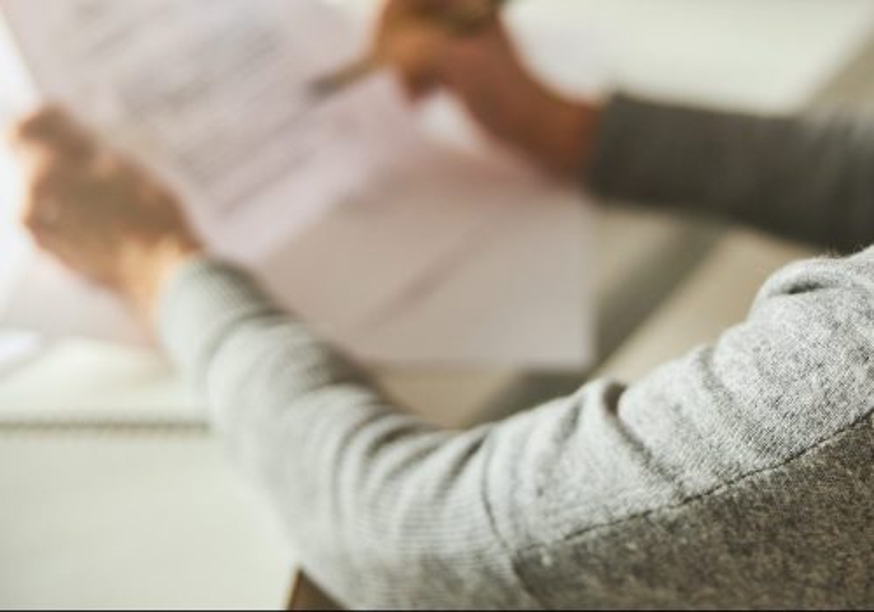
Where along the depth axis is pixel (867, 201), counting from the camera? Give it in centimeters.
About 114.3 cm.
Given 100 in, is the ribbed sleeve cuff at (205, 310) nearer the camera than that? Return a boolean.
True
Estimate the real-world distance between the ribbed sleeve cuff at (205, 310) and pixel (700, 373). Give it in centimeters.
About 37.8 cm.
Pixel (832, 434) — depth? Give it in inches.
About 29.1 in.
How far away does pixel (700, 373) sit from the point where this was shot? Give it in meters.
About 0.799 m.
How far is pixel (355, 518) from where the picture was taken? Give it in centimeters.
About 90.9 cm.
